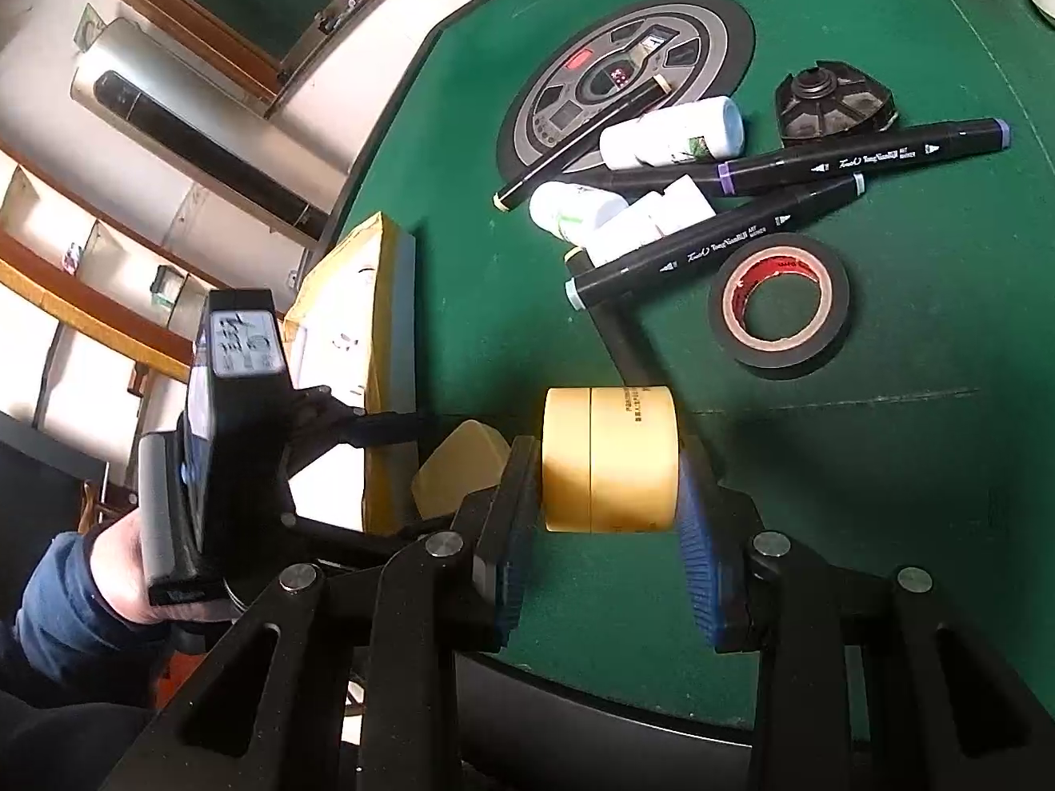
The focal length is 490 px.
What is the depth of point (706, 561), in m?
0.076
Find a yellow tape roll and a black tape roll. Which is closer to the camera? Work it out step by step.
Yellow tape roll: pixel (607, 441), depth ≈ 10.2 cm
Black tape roll: pixel (777, 253), depth ≈ 19.1 cm
Comparison: 10.2 < 19.1
Closer to the camera: yellow tape roll
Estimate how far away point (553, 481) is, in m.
0.103
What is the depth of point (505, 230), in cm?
32.8
